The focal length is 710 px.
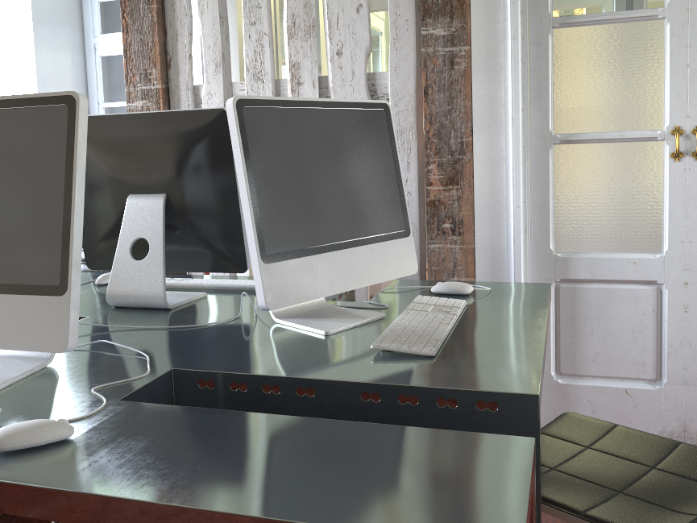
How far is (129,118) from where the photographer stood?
1.74m

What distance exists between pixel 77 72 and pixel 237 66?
4.12 m

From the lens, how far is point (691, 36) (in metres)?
2.38

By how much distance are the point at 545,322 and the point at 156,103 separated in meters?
2.05

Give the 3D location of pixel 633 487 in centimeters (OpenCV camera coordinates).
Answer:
(54, 42, 139)

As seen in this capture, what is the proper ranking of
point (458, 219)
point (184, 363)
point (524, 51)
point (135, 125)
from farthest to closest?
1. point (458, 219)
2. point (524, 51)
3. point (135, 125)
4. point (184, 363)

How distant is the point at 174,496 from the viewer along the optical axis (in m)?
0.81

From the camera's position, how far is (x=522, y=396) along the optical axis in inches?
43.2

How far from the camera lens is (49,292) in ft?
3.69

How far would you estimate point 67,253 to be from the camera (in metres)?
1.12

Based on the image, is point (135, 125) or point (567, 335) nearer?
point (135, 125)

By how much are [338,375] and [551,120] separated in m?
1.70

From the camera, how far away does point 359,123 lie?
1600mm

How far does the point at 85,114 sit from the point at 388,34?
4.15 m

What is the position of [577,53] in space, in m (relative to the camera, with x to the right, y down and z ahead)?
(0.81, -0.73, 2.50)

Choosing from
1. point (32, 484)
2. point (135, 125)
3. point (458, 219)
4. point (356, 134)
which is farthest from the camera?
point (458, 219)

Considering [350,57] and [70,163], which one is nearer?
[70,163]

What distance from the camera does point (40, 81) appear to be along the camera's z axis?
6115 millimetres

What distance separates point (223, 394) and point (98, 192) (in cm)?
83

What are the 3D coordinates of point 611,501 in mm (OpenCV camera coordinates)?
(474, 431, 1331)

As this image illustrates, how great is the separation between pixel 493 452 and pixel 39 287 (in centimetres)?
73

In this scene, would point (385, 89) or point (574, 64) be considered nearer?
point (574, 64)

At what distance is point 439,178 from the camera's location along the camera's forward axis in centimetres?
266
